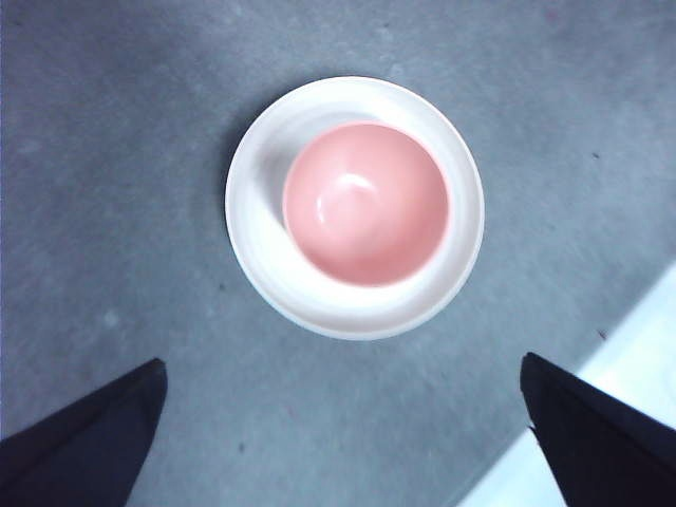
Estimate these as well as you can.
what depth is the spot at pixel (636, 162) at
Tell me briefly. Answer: Estimated at 44.7 cm.
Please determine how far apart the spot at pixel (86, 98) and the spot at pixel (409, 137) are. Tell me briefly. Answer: Looks like 24.2 cm.
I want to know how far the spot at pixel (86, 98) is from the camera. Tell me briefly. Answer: Estimated at 35.9 cm.
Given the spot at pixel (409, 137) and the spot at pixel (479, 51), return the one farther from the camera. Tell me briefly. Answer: The spot at pixel (479, 51) is further.
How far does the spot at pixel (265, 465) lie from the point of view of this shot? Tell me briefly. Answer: 36.4 cm.
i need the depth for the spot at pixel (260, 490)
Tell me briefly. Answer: 36.3 cm, roughly.
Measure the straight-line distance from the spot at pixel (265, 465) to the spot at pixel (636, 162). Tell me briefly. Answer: It comes to 41.9 cm.
